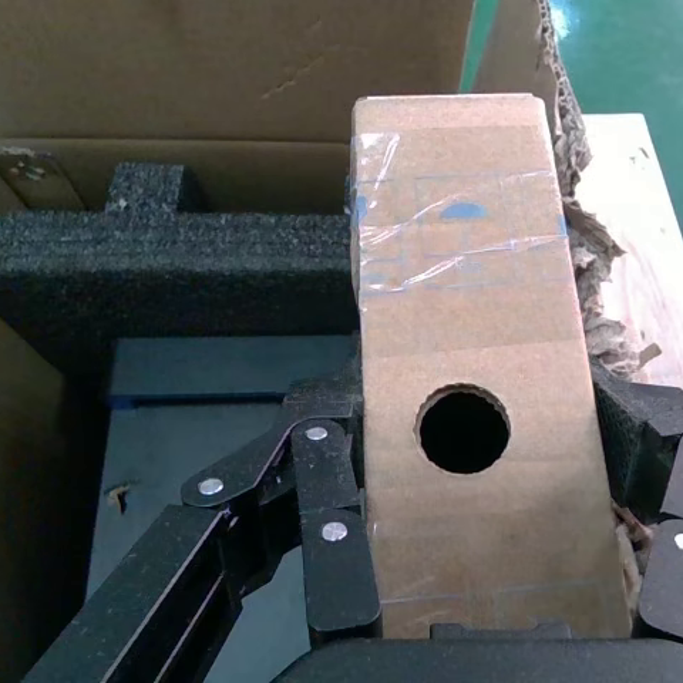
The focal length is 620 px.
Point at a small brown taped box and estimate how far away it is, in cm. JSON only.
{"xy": [493, 541], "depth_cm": 12.0}
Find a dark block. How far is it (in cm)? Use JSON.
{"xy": [141, 269], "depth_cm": 34.3}
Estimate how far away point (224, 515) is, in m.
0.097
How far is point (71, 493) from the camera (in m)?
0.430
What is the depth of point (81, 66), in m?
0.321
